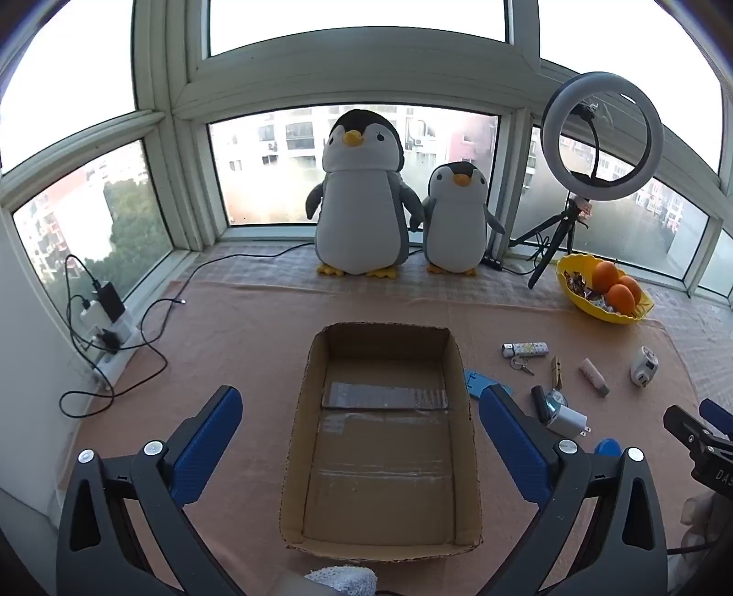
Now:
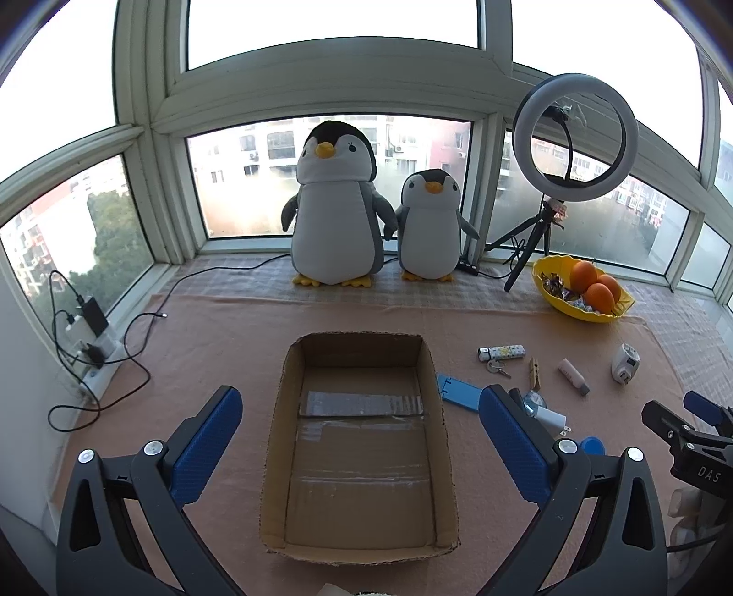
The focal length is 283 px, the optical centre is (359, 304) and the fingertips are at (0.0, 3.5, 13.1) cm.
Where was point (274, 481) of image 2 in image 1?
[295, 474]
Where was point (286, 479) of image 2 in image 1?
[306, 471]
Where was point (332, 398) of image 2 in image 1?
[356, 390]
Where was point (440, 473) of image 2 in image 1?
[463, 470]
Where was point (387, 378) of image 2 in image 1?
[412, 371]
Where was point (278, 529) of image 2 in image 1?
[296, 523]
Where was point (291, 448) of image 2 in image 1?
[313, 440]
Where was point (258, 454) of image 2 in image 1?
[280, 445]
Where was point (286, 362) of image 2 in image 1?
[311, 351]
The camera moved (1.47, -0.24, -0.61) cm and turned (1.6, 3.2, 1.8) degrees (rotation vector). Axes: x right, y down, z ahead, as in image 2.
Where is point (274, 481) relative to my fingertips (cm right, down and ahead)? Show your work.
Same point in image 1: (295, 474)
Lens distortion: too large to triangulate
Estimated depth ≈ 22.6 cm
Right of the camera ≈ -8.2 cm
Down from the camera ≈ 17.1 cm
From the fingertips = (right, down, depth) - fingertips = (-8.2, 17.1, 22.6) - (0.0, 3.5, 13.1) = (-8.2, 13.6, 9.5) cm
If I closed now, would that point be between the fingertips? no
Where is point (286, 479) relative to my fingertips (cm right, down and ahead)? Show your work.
Same point in image 1: (306, 471)
Lens distortion: too large to triangulate
Estimated depth ≈ 25.3 cm
Right of the camera ≈ -7.8 cm
Down from the camera ≈ 18.6 cm
From the fingertips = (right, down, depth) - fingertips = (-7.8, 18.6, 25.3) - (0.0, 3.5, 13.1) = (-7.8, 15.1, 12.2) cm
If I closed now, would that point be between the fingertips? no
